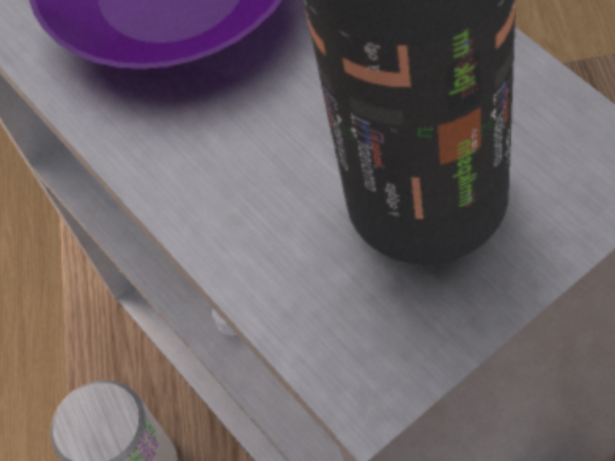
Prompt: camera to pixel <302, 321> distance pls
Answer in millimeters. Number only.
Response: 488

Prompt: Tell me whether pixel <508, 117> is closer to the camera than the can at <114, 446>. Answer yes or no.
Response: Yes.

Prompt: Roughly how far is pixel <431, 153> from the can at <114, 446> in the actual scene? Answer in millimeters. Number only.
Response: 497

